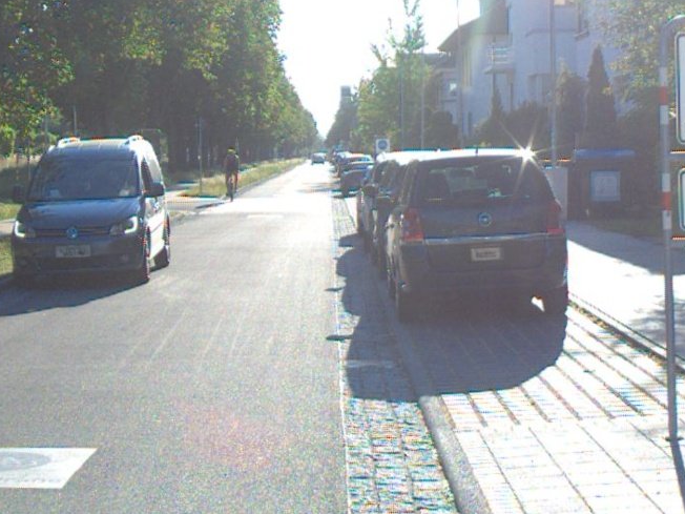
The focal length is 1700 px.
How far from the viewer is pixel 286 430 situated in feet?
33.5

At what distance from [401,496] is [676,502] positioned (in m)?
1.36

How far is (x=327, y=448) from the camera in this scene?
9.63m

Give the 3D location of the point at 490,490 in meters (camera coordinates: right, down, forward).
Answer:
(0.71, 1.07, 8.23)

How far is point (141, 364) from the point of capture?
538 inches

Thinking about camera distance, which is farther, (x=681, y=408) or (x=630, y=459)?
(x=681, y=408)

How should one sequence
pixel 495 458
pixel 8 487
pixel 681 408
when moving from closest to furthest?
pixel 8 487 < pixel 495 458 < pixel 681 408

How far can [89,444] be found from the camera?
32.1ft

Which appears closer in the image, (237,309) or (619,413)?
(619,413)

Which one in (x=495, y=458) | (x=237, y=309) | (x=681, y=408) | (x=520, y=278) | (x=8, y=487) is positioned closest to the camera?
(x=8, y=487)

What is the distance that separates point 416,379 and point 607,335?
2736 millimetres

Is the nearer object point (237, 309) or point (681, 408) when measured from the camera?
point (681, 408)

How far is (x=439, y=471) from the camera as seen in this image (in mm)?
9008

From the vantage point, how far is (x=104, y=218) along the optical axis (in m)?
22.0

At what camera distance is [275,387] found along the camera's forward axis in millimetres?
12457

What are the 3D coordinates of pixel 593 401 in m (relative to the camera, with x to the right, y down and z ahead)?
(1.61, 0.88, 10.97)

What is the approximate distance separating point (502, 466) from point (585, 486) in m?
0.72

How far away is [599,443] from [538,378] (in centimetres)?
294

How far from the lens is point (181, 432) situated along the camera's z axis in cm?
1015

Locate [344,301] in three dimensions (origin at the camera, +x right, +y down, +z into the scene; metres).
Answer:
(0.02, 0.48, 19.17)

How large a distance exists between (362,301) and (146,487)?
1117 centimetres

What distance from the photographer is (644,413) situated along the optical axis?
10426mm

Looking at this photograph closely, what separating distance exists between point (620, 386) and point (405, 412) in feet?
5.36
